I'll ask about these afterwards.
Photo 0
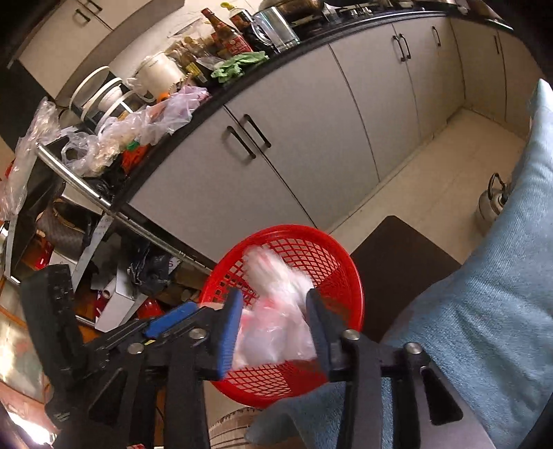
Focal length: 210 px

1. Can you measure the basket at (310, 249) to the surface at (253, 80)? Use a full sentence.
Measured in 3D, the distance from the basket at (310, 249) to the surface at (253, 80) is 484 millimeters.
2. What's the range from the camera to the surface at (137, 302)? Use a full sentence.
The camera depth at the surface at (137, 302) is 746 millimeters.
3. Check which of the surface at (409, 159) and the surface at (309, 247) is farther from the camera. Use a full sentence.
Of the surface at (409, 159) and the surface at (309, 247), the one sitting further away is the surface at (409, 159).
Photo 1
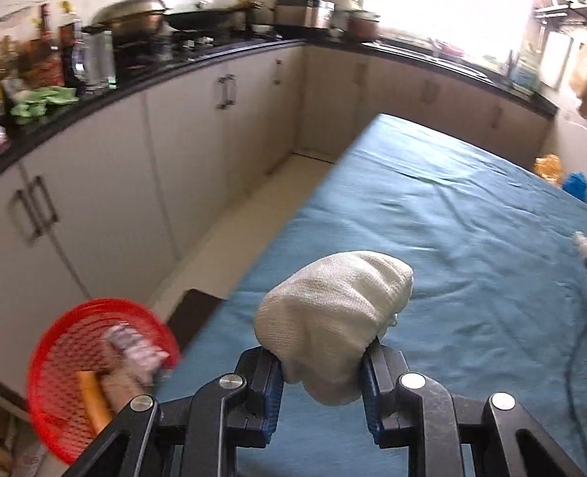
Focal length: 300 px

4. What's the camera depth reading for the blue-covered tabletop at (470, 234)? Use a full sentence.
The distance from the camera to the blue-covered tabletop at (470, 234) comes out to 345 millimeters.
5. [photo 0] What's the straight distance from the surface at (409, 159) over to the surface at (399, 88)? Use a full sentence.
The estimated distance from the surface at (399, 88) to the surface at (409, 159) is 410 millimeters.
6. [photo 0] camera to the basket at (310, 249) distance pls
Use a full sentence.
The basket at (310, 249) lies at roughly 245 millimeters from the camera.
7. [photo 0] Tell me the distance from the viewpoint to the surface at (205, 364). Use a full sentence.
The z-distance from the camera to the surface at (205, 364) is 63 millimeters.
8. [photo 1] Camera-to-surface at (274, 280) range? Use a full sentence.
The surface at (274, 280) sits 269 millimeters from the camera.
